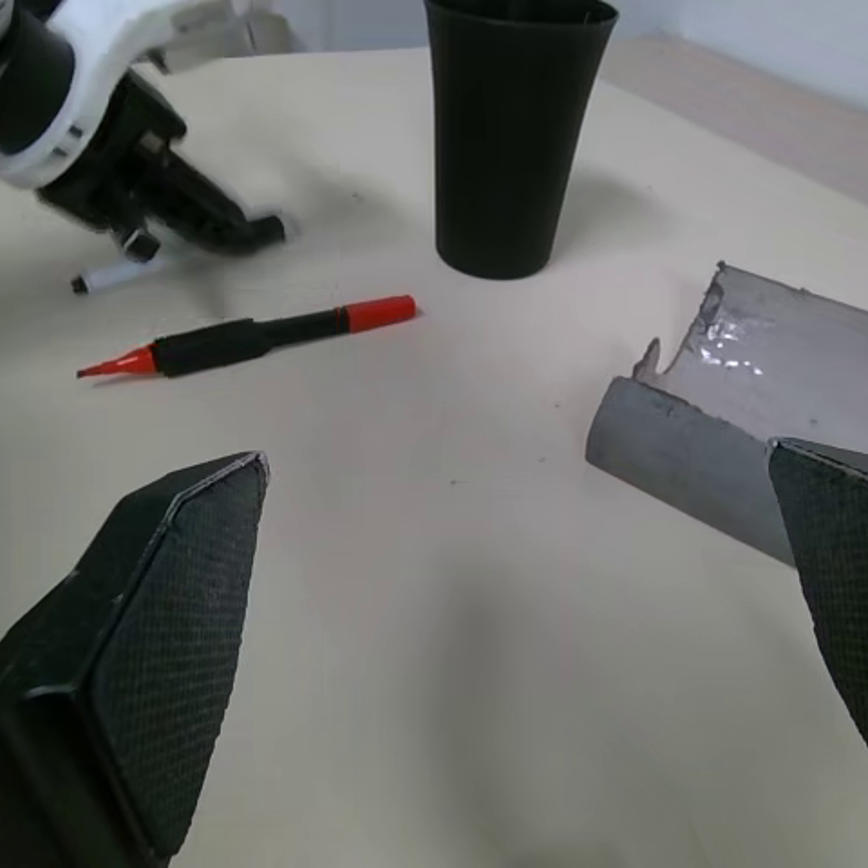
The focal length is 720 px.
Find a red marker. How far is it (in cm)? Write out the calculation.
Location: (235, 342)
Edge pixels: (96, 375), (413, 298)
Span in pixels = √((413 − 96)² + (375 − 298)²) = 326 px
Real span ≈ 12.9 cm
Depth = focal length × real span ÷ span in pixels = 720 × 12.9 ÷ 326 = 28.5 cm
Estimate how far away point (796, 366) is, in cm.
29.2
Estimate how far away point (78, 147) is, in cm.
25.3
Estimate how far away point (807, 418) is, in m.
0.27
